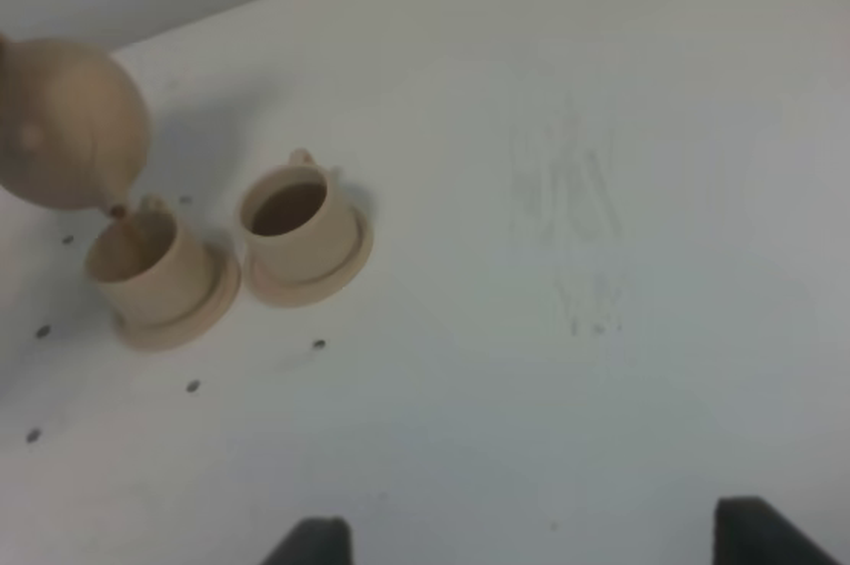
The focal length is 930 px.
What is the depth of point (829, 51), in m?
0.59
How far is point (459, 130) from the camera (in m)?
0.62
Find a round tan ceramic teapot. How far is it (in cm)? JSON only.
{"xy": [72, 109], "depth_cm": 43.8}
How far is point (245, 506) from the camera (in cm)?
47.2
